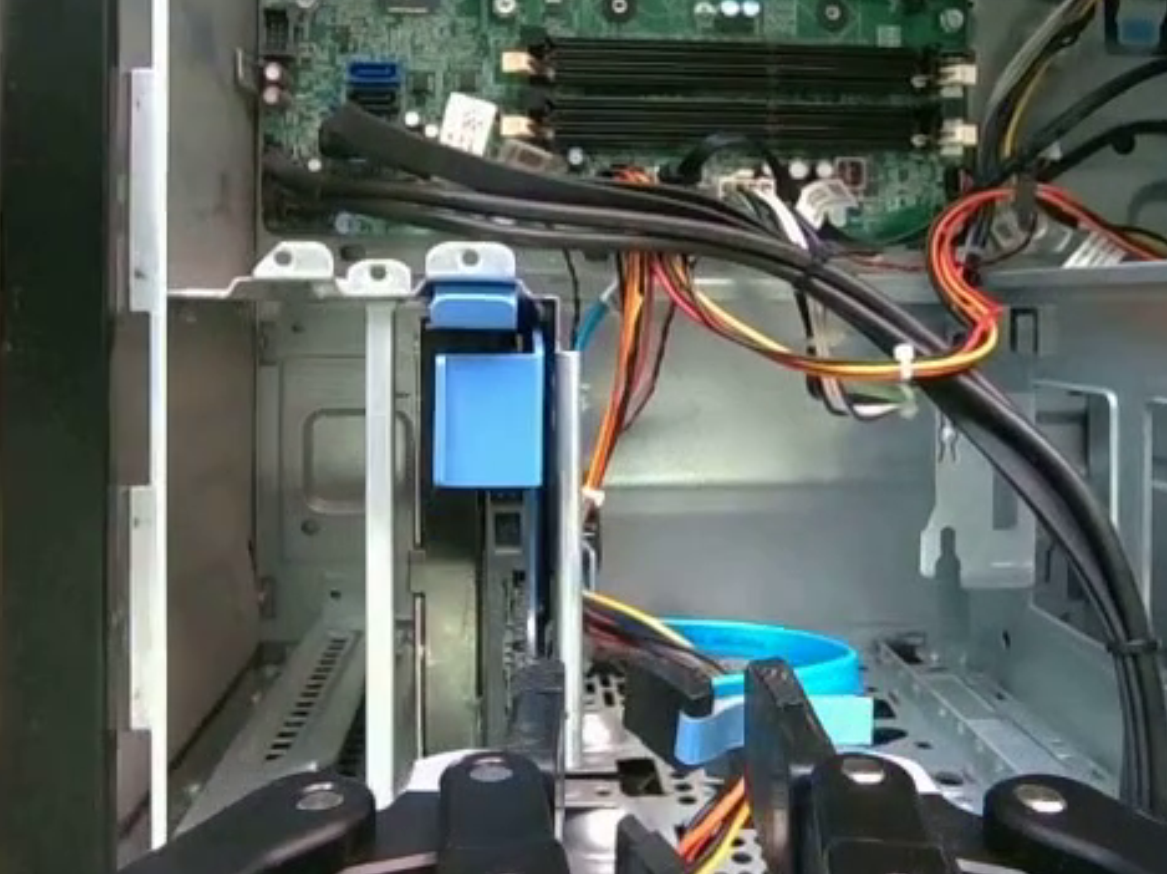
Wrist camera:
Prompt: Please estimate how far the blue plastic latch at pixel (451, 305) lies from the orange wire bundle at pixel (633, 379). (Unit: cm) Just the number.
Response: 10.6

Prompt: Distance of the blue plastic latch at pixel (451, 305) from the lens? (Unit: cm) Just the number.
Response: 18.9

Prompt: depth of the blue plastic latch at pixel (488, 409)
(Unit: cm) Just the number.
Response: 19.4

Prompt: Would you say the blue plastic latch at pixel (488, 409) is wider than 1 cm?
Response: yes

